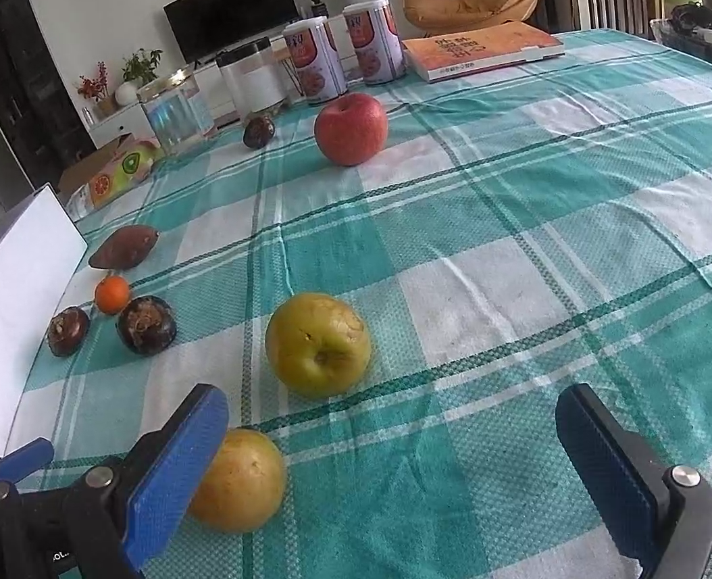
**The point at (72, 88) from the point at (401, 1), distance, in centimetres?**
250.0 centimetres

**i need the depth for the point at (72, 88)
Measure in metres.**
2.303 metres

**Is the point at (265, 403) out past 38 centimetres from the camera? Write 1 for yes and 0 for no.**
0

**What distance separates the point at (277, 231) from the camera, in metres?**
0.322 metres

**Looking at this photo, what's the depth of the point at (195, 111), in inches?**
20.6 inches

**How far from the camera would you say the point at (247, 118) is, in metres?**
0.557 metres

